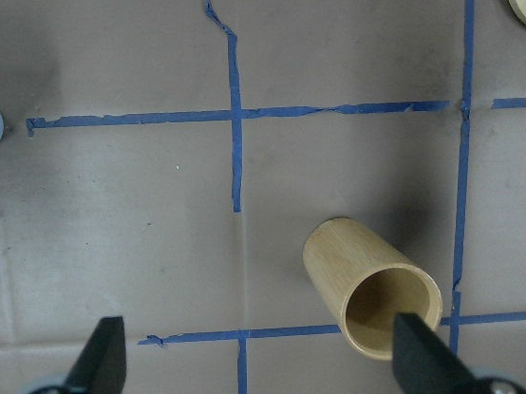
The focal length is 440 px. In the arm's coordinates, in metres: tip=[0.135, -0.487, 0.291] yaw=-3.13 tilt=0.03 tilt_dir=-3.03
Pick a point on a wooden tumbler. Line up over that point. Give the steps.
Wooden tumbler: pixel (353, 277)
Spot straight below the gripper: (227, 197)
Offset right in the image ~ 0.094 m
Offset up in the image ~ -0.047 m
Image right, in the arm's axes = (cos(yaw), sin(yaw)) = (cos(-3.13), sin(-3.13)) = (-1.000, -0.012)
Image up, in the arm's axes = (-sin(yaw), cos(yaw)) = (0.012, -1.000)
Move = offset right * image right + offset up * image up = 0.094 * (-1.000, -0.012) + (-0.047) * (0.012, -1.000) = (-0.095, 0.046) m
Target = tip + move = (0.135, -0.487) + (-0.095, 0.046) = (0.040, -0.441) m
Distance to move = sqrt((-0.095)**2 + 0.046**2) = 0.106 m
Lined up already (within 0.02 m)? 0.106 >= 0.02, so no
